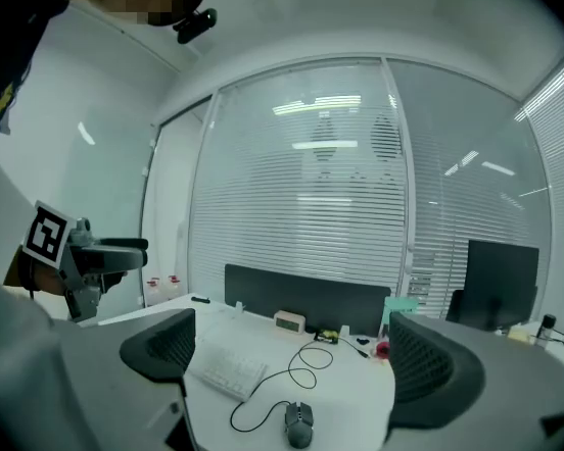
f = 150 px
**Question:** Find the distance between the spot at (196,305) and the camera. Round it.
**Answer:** 76 cm

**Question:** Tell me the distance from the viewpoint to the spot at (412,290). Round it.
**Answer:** 52 cm

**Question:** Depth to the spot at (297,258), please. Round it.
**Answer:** 74 cm

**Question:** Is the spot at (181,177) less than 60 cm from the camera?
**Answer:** no

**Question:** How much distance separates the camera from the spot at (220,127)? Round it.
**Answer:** 104 cm

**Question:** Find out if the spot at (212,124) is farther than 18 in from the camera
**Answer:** yes

